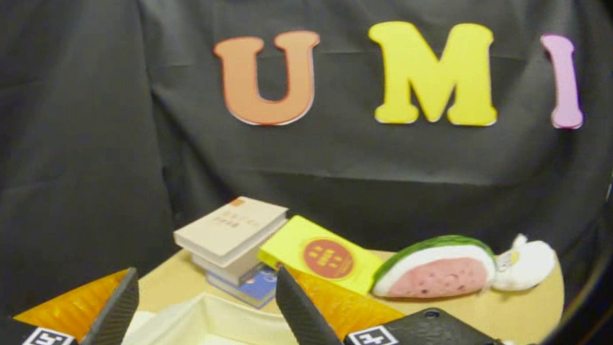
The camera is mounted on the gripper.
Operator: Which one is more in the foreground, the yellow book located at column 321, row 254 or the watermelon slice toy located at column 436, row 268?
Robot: The watermelon slice toy.
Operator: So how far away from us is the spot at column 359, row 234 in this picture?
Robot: 88.3 cm.
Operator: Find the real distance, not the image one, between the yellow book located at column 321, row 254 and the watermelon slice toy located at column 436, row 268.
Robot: 26.9 cm.
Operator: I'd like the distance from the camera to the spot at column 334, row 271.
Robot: 58.1 cm.
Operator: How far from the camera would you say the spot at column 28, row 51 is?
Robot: 43.1 cm.
